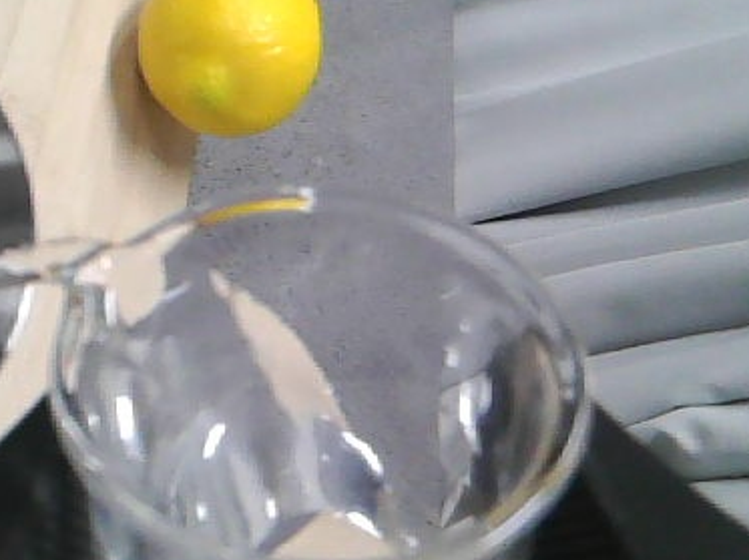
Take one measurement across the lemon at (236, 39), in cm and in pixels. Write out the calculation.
Real size ≈ 6.3 cm
Endpoints: (139, 39), (320, 39)
Size in the image = 320 - 139 = 181 px
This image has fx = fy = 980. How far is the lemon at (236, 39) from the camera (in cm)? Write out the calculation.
Distance = focal length * real size / size in the image = 980 * 6.3 / 181 = 34.1 cm
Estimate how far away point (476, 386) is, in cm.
10.9
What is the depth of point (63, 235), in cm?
31.0
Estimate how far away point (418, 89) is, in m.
0.677
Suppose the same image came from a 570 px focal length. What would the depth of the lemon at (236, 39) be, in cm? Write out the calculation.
Distance = focal length * real size / size in the image = 570 * 6.3 / 181 = 19.8 cm
